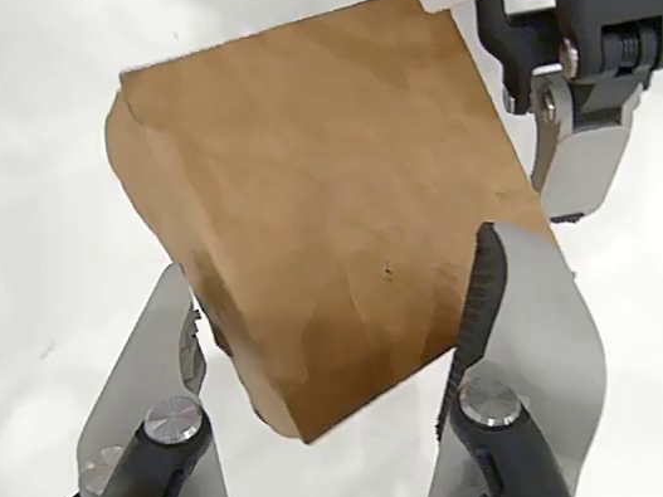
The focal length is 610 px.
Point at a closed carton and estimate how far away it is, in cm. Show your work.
Position in the image: (315, 170)
Endpoints: (246, 36), (438, 357)
Apparent size = √((438 - 246)² + (357 - 36)²) = 374 px
True size ≈ 7.8 cm
Depth = focal length × true size / apparent size = 610 × 7.8 / 374 = 12.7 cm
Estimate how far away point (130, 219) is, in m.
0.215
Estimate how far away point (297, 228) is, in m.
0.118
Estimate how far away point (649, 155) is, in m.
0.235
